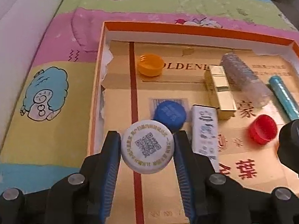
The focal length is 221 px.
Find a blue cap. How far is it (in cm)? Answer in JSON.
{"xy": [170, 115], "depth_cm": 19.7}
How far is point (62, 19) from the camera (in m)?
0.32
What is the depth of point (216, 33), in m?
0.29
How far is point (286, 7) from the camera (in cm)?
184.3
